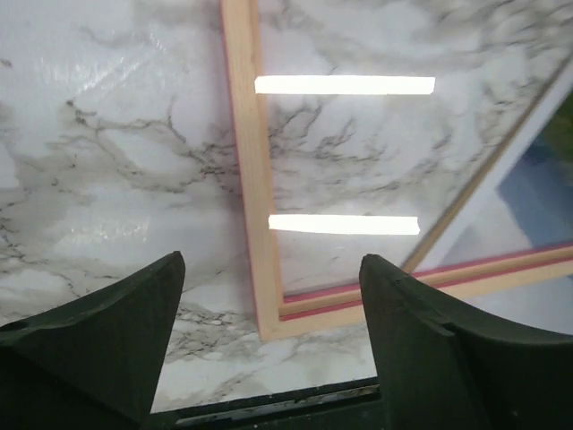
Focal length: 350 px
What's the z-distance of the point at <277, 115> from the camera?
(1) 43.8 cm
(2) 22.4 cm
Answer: 2
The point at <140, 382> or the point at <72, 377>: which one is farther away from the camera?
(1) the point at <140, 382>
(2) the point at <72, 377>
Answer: 1
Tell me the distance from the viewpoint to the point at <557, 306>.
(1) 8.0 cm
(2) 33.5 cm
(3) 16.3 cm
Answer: 2
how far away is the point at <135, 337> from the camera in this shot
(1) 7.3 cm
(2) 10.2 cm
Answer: 2
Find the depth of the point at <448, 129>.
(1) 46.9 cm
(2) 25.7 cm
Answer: 2
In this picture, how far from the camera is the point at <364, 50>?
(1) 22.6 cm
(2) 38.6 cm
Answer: 1
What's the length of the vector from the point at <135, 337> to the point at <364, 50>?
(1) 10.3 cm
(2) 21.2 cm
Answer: 2
